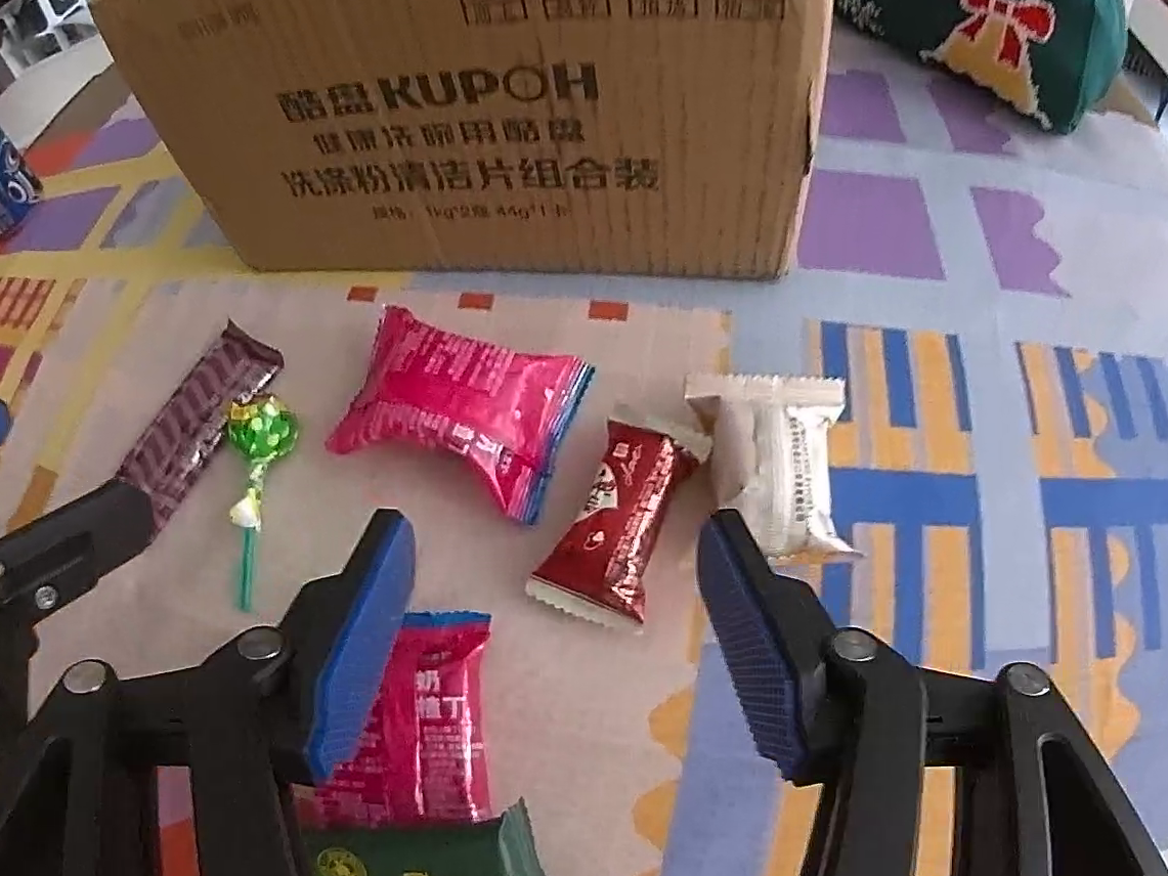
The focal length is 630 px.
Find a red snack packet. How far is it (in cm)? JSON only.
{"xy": [589, 577], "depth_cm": 15.9}
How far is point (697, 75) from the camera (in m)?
0.150
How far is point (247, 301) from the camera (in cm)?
25.8
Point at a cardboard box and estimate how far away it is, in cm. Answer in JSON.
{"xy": [544, 37], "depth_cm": 14.8}
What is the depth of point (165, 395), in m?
0.237
